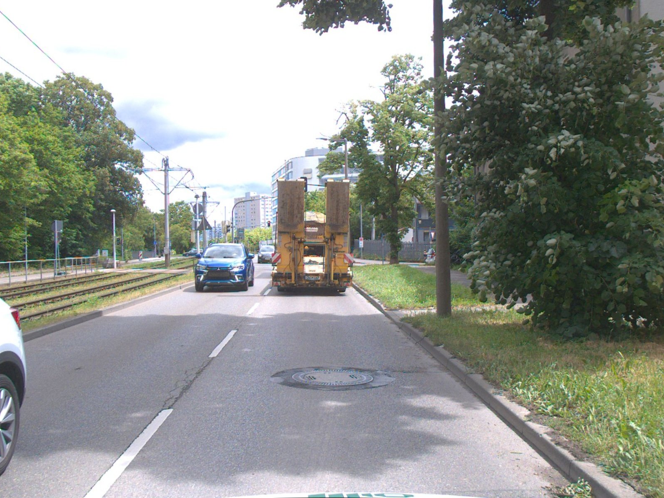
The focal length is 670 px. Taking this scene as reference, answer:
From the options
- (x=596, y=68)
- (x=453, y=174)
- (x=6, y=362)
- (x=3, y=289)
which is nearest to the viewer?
(x=6, y=362)

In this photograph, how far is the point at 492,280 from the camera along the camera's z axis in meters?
10.2

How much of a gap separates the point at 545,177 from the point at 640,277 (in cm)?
168

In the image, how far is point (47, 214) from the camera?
54066 millimetres

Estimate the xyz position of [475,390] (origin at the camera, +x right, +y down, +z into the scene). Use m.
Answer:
(1.52, 1.43, 7.12)

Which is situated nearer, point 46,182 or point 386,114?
point 386,114

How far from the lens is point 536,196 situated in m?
8.54

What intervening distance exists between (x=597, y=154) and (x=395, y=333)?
4.66 m

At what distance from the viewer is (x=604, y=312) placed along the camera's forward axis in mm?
9678

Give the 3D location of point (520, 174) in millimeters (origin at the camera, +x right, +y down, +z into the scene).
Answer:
(2816, -1063, 10028)

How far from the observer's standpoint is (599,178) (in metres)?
8.51

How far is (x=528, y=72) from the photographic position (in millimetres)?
9587

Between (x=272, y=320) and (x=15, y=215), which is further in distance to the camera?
(x=15, y=215)

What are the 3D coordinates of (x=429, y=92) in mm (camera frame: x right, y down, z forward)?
(1458, -2222, 9998)

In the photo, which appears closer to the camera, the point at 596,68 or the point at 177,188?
the point at 596,68

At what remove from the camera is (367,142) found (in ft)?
153

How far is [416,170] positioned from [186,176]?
59.1 ft

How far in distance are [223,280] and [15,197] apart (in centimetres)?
3027

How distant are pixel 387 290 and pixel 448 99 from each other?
8942mm

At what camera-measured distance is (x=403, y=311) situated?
1531 cm

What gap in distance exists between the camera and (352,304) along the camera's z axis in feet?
59.0

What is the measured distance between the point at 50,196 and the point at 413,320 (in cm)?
4358

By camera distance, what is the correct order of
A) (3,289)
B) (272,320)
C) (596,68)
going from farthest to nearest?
(272,320) > (596,68) > (3,289)
